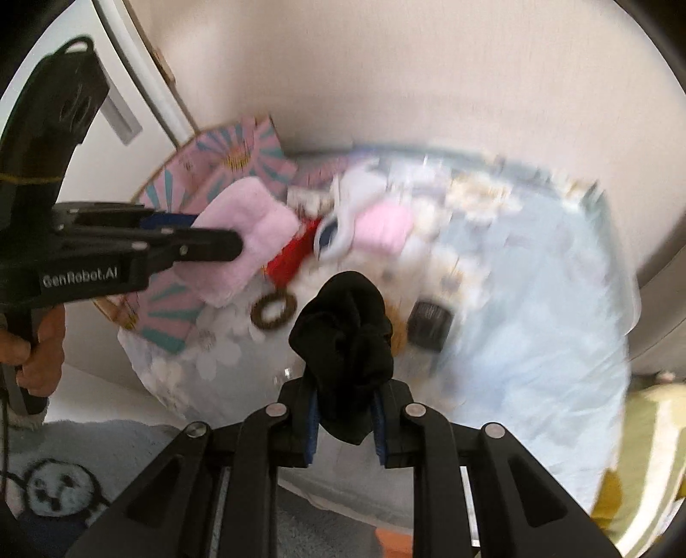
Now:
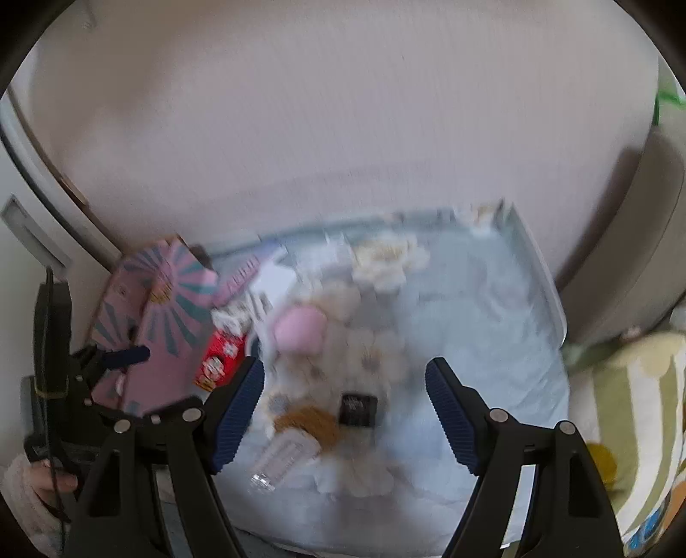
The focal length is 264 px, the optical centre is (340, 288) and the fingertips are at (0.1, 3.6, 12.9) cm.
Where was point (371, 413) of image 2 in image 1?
[444, 331]
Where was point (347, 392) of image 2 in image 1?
[423, 301]
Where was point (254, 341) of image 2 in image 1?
[327, 226]
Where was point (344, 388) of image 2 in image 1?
[419, 298]
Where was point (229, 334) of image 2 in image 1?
[302, 213]
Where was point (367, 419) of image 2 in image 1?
[439, 336]
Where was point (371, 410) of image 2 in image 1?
[445, 327]
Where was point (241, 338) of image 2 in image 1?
[314, 221]
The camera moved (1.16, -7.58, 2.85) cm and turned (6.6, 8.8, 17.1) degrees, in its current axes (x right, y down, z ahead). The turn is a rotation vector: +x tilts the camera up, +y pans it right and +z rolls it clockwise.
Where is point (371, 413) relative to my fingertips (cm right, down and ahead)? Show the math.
Same point in image 1: (444, 331)
Lens distortion: too large to triangulate
Estimated depth ~ 20.7 cm
Right of the camera ~ 2.7 cm
Down from the camera ~ 10.7 cm
From the fingertips = (right, down, depth) - fingertips = (2.7, 10.7, 20.7) - (0.1, 3.6, 12.9) = (2.6, 7.1, 7.8) cm
Would the fingertips close on that exact spot? no
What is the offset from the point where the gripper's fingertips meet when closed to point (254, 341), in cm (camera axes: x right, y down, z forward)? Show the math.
Same point in image 1: (327, 226)
Lens distortion: small
Without the rotation = (327, 226) rotated by (-6.6, -8.8, -17.1) degrees = (273, 268)
Shift in y = 268 - 341 = -73 px
Pixels from centre = 268 - 288 = -20 px
Depth = (focal length * move down - pixels from centre * move ahead) / shift = (264 * (-7.58) - (-20) * 2.85) / (-73) = (-2001.12 - (-57)) / (-73) = -1944.12 / (-73) = 26.6 cm
Right of the camera ~ -9.2 cm
Down from the camera ~ 5.6 cm
From the fingertips = (right, down, depth) - fingertips = (-9.2, 5.6, 26.6) - (0.1, 3.6, 12.9) = (-9.3, 2.0, 13.7) cm
Would the fingertips close on that exact spot? no
